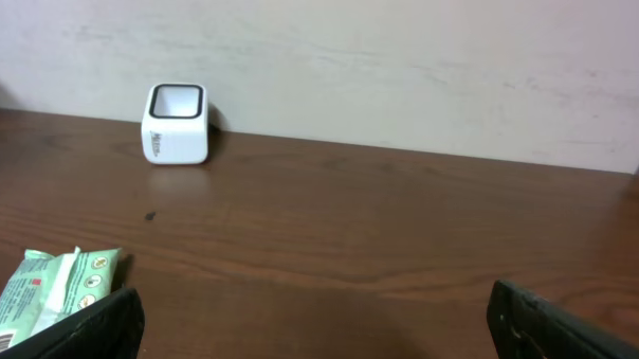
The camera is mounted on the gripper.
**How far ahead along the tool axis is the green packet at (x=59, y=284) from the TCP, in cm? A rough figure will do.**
14 centimeters

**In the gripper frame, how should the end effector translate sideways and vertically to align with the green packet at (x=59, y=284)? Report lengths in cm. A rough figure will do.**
20 centimeters left, 11 centimeters down

